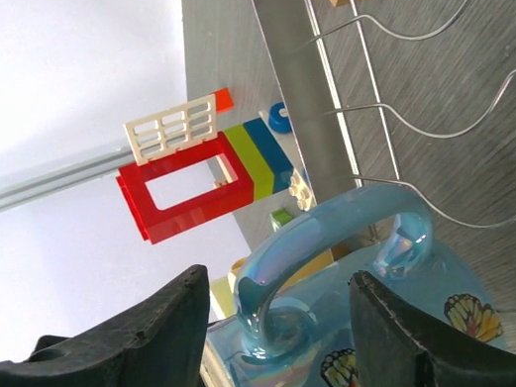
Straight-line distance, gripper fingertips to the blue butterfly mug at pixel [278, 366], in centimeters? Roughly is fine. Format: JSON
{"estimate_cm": 3}
